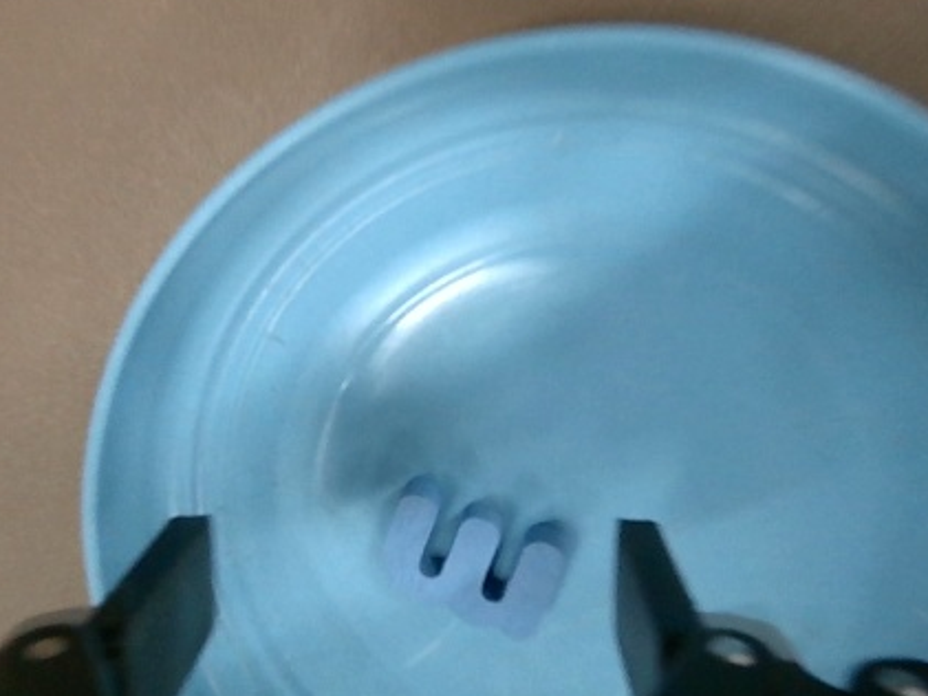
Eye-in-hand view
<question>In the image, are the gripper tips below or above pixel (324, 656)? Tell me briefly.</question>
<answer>In the image, the gripper tips are above pixel (324, 656).</answer>
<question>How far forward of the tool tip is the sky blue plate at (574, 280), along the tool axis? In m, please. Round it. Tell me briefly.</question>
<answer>0.01 meters from the fingertips.</answer>
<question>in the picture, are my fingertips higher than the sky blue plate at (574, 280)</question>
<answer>No.</answer>
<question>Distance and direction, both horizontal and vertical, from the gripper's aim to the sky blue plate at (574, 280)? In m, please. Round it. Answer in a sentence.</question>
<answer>Shift it 0.03 meters to the right and 0.06 meters up.</answer>
